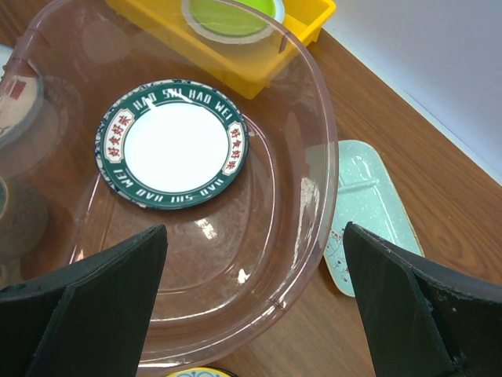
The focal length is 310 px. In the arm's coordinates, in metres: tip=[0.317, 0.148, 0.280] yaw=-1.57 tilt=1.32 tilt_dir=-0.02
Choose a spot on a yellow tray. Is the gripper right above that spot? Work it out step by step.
Yellow tray: at (246, 67)
Where the gripper would land: (236, 298)
Gap right in the picture ≈ 0.001 m
Gap up in the picture ≈ 0.302 m
Picture right, in the arm's axes = (cos(yaw), sin(yaw)) = (cos(-1.57), sin(-1.57)) = (0.001, -1.000)
Picture up, in the arm's axes = (-sin(yaw), cos(yaw)) = (1.000, 0.001)
Move = gap right × picture right + gap up × picture up = 0.001 × (0.001, -1.000) + 0.302 × (1.000, 0.001) = (0.302, -0.001) m
Goal = tip + move = (0.317, 0.148) + (0.302, -0.001) = (0.619, 0.147) m
Length of the move = √(0.302² + (-0.001)²) = 0.302 m
Lined up (within 0.02 m)? 0.302 ≥ 0.02, so no
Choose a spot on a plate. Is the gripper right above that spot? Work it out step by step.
Plate: at (171, 139)
Where the gripper would land: (236, 298)
Gap right in the picture ≈ -0.102 m
Gap up in the picture ≈ 0.214 m
Picture right, in the arm's axes = (cos(yaw), sin(yaw)) = (cos(-1.57), sin(-1.57)) = (0.001, -1.000)
Picture up, in the arm's axes = (-sin(yaw), cos(yaw)) = (1.000, 0.001)
Move = gap right × picture right + gap up × picture up = -0.102 × (0.001, -1.000) + 0.214 × (1.000, 0.001) = (0.214, 0.102) m
Goal = tip + move = (0.317, 0.148) + (0.214, 0.102) = (0.531, 0.250) m
Length of the move = √(0.214² + 0.102²) = 0.237 m
Lined up (within 0.02 m)? 0.237 ≥ 0.02, so no
